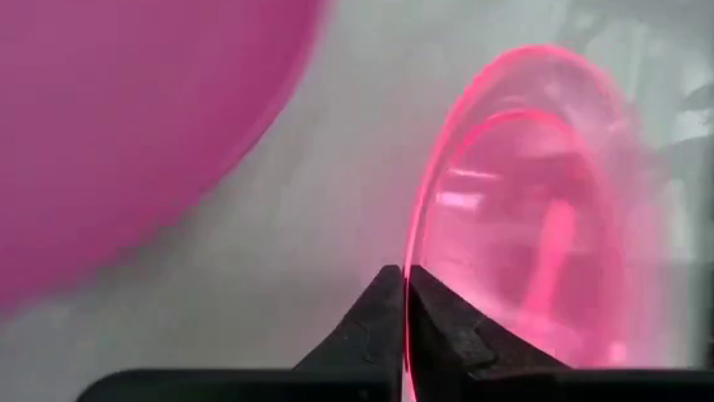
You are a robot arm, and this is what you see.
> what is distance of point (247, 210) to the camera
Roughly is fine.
About 11 cm.
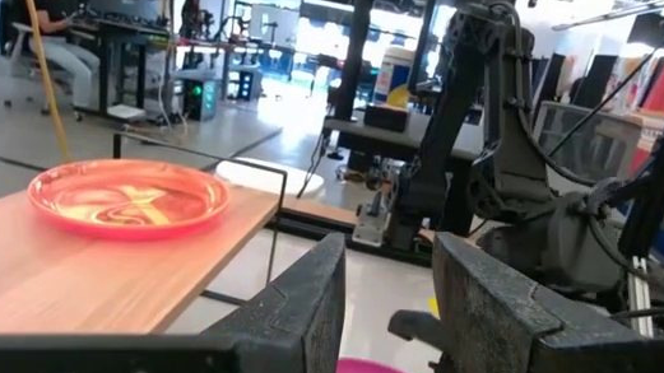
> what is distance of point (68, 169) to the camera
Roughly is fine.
About 39 cm.
